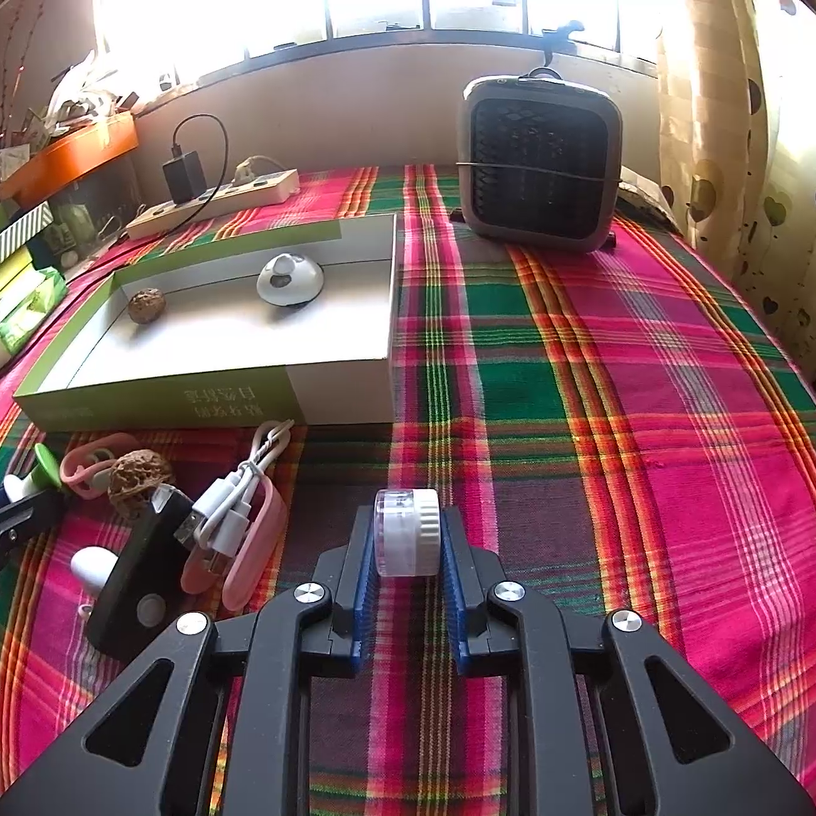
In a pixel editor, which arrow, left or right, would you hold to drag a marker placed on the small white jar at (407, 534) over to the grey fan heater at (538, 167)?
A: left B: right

B

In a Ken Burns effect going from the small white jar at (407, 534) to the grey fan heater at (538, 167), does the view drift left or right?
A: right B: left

A

